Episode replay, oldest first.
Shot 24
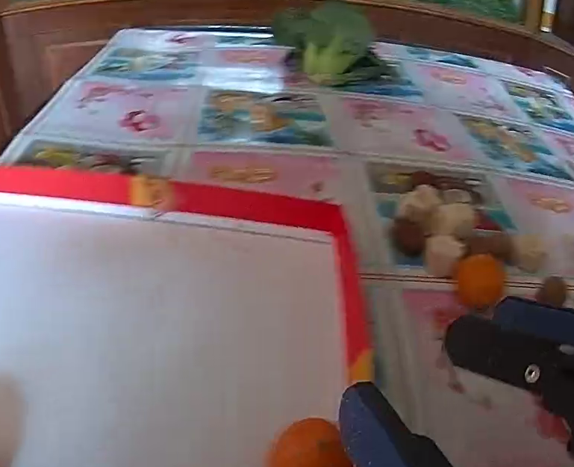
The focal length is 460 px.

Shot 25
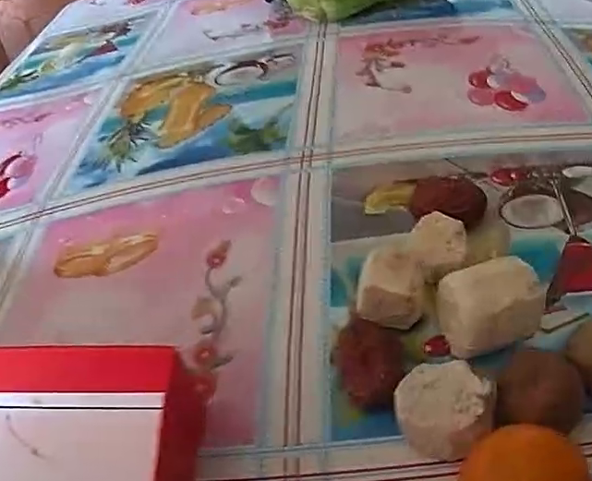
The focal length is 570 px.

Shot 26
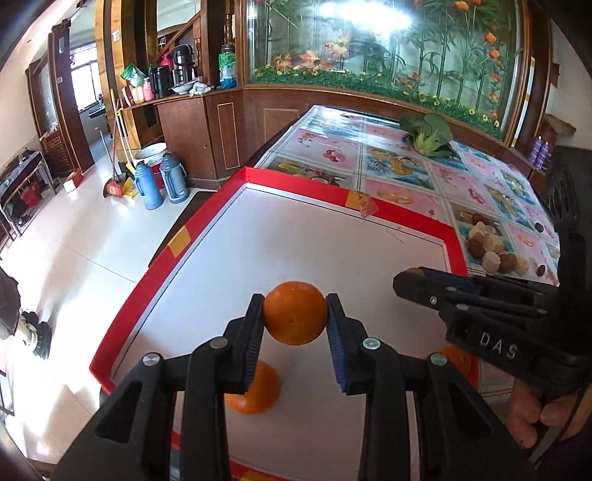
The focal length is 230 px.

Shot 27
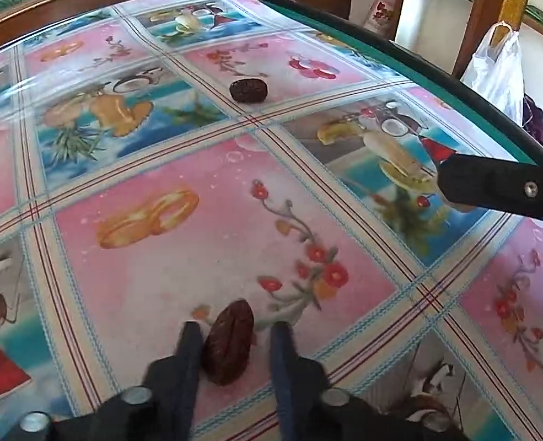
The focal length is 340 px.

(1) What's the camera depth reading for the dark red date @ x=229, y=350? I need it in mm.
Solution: 106
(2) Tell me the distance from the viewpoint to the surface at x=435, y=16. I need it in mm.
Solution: 984
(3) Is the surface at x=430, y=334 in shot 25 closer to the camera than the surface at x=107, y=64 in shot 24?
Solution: yes
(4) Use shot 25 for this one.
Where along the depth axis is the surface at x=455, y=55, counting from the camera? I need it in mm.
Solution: 300
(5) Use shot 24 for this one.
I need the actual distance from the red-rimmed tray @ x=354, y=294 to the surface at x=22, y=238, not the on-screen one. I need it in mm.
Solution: 195
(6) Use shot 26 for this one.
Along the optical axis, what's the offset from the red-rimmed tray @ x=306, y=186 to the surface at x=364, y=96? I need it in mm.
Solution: 749
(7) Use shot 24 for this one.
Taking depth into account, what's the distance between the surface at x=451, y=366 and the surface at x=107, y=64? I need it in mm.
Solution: 500
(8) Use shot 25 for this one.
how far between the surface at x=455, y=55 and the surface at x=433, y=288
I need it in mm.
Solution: 179
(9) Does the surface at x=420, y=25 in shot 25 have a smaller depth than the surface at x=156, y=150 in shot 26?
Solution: yes
